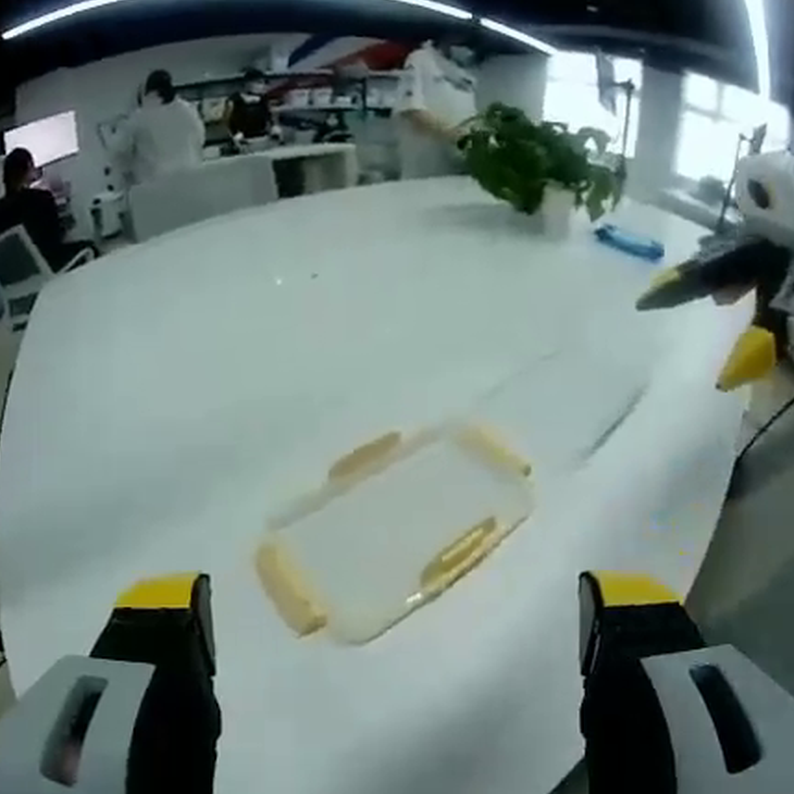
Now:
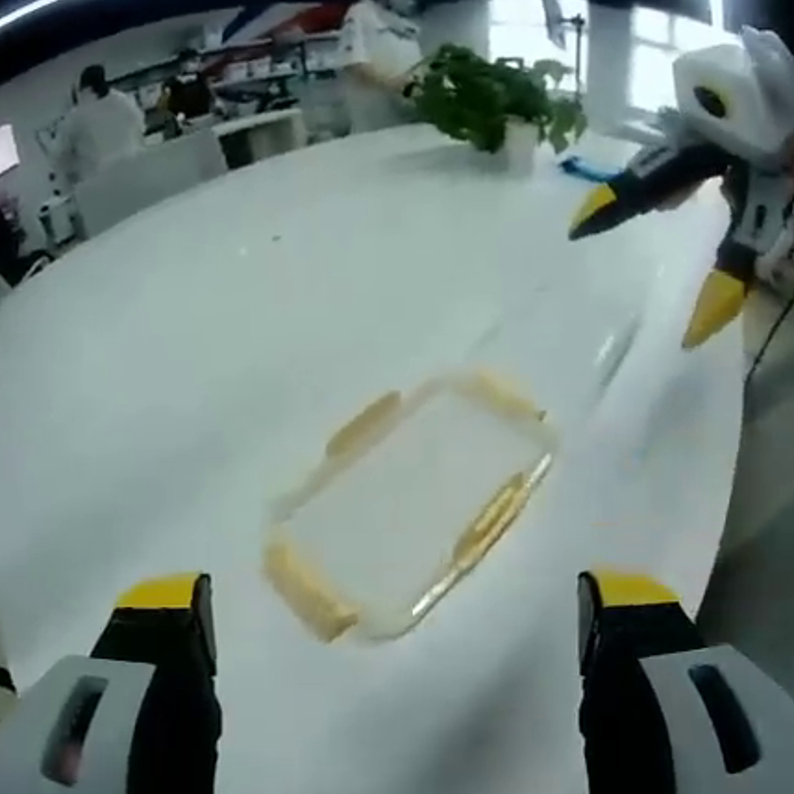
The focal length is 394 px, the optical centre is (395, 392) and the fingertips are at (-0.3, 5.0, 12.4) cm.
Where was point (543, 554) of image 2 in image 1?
[505, 592]
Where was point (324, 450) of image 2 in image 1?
[326, 475]
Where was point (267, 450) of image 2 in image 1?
[275, 467]
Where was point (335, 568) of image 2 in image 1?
[318, 575]
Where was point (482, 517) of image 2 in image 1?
[450, 549]
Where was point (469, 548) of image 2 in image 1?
[436, 576]
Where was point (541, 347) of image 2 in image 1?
[541, 409]
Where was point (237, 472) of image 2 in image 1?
[245, 483]
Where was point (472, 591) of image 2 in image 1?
[438, 614]
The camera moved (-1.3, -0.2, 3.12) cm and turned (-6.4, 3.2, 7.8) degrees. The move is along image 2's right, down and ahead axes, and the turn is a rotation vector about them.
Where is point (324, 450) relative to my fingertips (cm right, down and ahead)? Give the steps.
In image 1: (326, 475)
Lens distortion: small
Without the rotation = (326, 475) rotated by (6.4, -3.2, -7.8) degrees = (314, 441)
Disparity in x = 314 − 324 = -10 px
Pixels from centre = 314 − 395 = -81 px
Depth = (focal length × move right − pixels from centre × move ahead) / disparity = (394 × (-1.3) − (-81) × 3.12) / (-10) = (-512.2 − (-252.72)) / (-10) = -259.48 / (-10) = 25.9 cm
Right of the camera = (x − centre x) × depth / focal length = (324 − 395) × 25.9 / 394 = -4.7 cm
Down from the camera = (y − centre y) × depth / focal length = (450 − 392) × 25.9 / 394 = 3.8 cm
From the fingertips = (right, down, depth) − fingertips = (-4.7, 3.8, 25.9) − (-0.3, 5.0, 12.4) = (-4.4, -1.2, 13.5) cm
Between the fingers? no
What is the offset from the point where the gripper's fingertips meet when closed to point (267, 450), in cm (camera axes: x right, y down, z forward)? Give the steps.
In image 1: (275, 467)
Lens distortion: too large to triangulate
Depth ≈ 26.3 cm
Right of the camera ≈ -8.9 cm
Down from the camera ≈ 4.1 cm
From the fingertips = (right, down, depth) − fingertips = (-8.9, 4.1, 26.3) − (-0.3, 5.0, 12.4) = (-8.6, -0.9, 13.9) cm
Between the fingers? no
